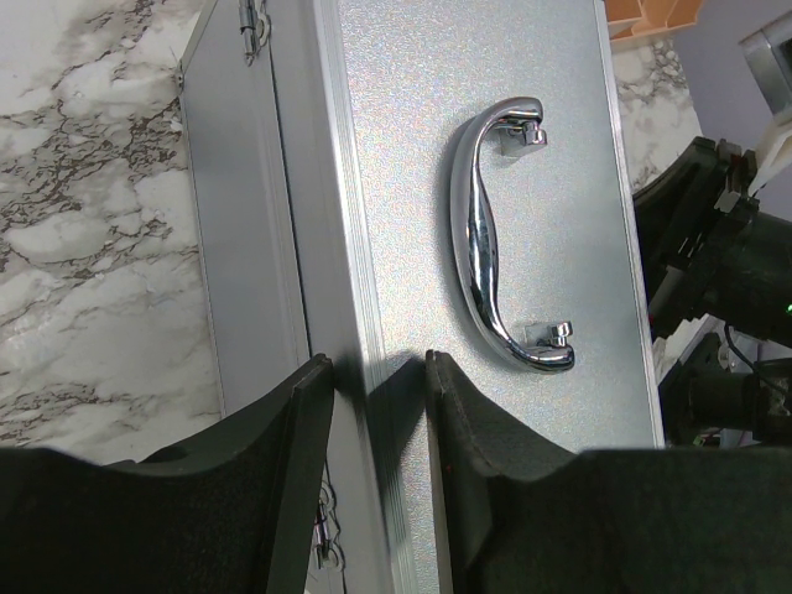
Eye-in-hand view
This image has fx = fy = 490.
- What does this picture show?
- A black gripper is at the edge of a silver metal box with a shiny curved handle, resting on a marble-patterned surface.
- How far do the arm's fingertips sit from the handle near 477,235? A rough figure will do.
- Approx. 5 centimetres
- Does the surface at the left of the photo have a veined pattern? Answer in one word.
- Yes
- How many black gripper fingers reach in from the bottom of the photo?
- Two
